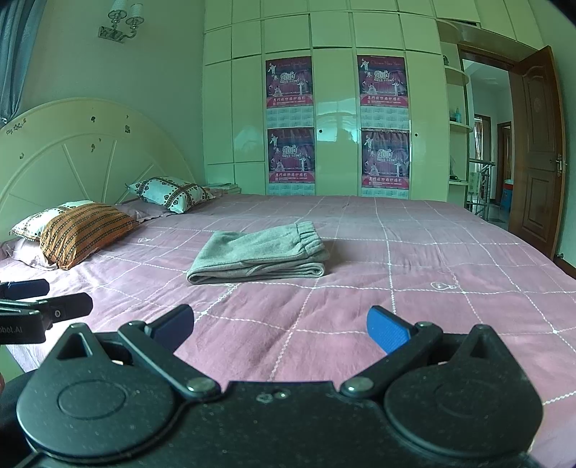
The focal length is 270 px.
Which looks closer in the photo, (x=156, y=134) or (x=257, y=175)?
(x=156, y=134)

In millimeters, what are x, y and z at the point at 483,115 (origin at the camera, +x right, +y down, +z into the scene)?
(4277, -2769, 4060)

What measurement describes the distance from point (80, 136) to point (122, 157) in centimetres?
33.2

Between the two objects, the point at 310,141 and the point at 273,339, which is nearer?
the point at 273,339

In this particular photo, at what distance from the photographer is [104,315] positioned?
0.392 m

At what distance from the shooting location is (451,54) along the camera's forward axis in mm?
1696

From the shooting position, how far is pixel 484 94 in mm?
3794

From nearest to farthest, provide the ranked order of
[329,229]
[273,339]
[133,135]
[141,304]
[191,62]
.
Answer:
1. [273,339]
2. [141,304]
3. [329,229]
4. [133,135]
5. [191,62]

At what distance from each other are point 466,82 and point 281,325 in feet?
8.823

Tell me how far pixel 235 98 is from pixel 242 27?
703 millimetres

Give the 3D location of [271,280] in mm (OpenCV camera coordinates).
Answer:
(-24, 71, 534)

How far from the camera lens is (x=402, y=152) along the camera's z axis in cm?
185.4

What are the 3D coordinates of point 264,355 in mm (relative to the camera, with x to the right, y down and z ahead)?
(-24, 137, 312)

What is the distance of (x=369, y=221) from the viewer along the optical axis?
0.957 m

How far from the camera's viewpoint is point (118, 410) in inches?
1.64

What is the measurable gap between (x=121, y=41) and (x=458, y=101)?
8.935 feet

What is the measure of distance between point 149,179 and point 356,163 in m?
1.488

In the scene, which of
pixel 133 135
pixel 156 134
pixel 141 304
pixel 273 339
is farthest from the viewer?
pixel 156 134

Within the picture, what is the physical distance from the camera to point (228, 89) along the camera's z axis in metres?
1.998

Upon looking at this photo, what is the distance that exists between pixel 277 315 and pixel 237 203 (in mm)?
1055

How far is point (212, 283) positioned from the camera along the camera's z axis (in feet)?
1.750

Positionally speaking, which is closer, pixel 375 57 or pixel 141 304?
pixel 141 304

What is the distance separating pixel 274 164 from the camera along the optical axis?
213.5 cm
